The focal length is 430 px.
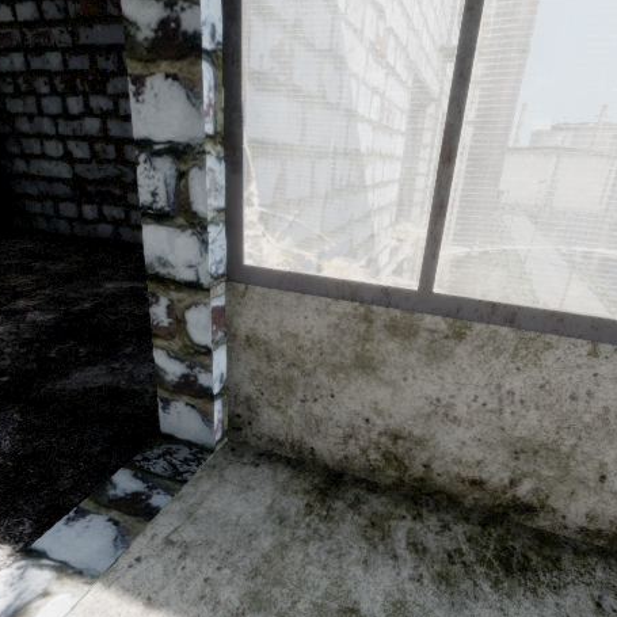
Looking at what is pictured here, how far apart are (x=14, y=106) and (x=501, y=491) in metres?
7.12

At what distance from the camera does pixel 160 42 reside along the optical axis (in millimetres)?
1489

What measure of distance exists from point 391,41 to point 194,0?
9.81 ft

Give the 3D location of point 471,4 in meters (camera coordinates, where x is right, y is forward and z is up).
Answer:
(0.45, 1.27, 0.83)

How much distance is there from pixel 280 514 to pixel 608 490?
119 centimetres

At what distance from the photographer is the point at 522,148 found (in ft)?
217

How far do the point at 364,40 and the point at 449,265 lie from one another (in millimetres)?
5352

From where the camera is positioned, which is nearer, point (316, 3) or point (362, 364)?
point (362, 364)

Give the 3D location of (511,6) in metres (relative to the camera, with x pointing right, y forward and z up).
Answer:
(2.87, 6.51, 4.24)

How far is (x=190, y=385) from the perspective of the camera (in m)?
1.89

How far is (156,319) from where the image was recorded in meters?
1.84

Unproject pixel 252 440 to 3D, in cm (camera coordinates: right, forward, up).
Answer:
(-26, 201, -63)

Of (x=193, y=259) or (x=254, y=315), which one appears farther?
(x=254, y=315)

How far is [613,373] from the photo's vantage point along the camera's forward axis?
1401mm

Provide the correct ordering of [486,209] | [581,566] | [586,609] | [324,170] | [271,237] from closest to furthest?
[586,609]
[581,566]
[271,237]
[324,170]
[486,209]

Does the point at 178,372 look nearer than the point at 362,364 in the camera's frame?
No

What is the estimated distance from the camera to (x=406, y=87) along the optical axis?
491 centimetres

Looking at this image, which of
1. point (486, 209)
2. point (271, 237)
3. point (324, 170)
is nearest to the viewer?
point (271, 237)

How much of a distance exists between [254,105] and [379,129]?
2.47 m

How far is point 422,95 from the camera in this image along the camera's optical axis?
7158mm

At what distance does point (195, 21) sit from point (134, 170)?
4.57 metres

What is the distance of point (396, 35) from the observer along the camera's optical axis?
4.05 meters

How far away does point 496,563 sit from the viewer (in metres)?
1.48
